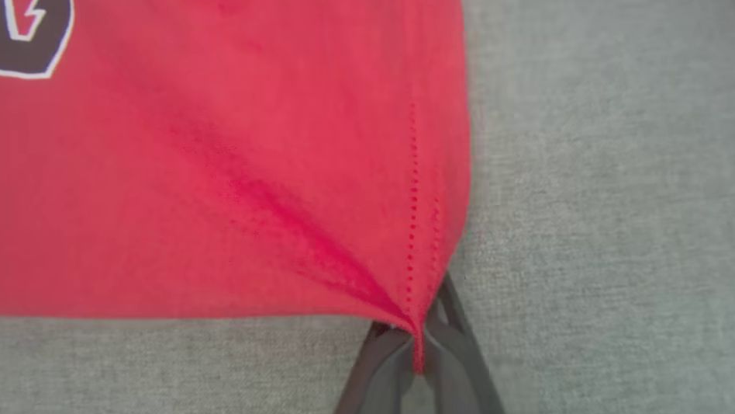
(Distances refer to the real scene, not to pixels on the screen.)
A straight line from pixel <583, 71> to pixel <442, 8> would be 4.3 cm long.
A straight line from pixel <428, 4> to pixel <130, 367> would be 14.0 cm long.
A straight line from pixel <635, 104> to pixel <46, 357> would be 19.7 cm long.
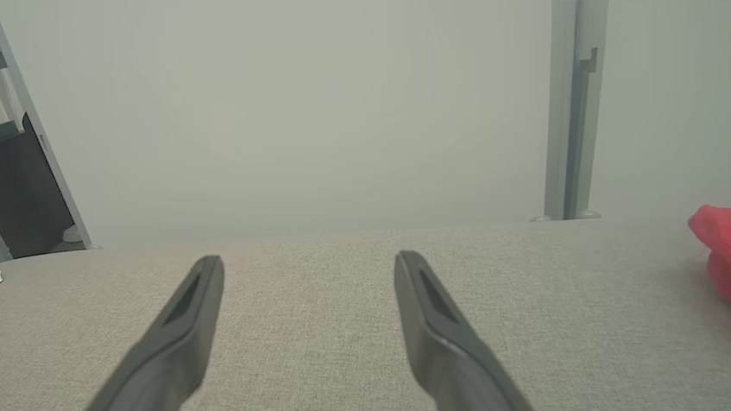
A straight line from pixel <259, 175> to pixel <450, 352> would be 75.7 cm long.
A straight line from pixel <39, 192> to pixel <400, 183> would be 154.2 cm long.
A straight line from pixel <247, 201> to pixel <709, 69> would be 75.6 cm long.
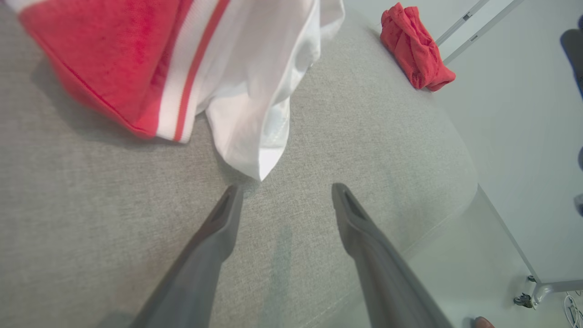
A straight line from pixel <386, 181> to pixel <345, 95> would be 10.1 cm long.
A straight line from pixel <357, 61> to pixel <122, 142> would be 28.9 cm long.
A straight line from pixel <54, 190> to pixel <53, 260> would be 2.9 cm long.
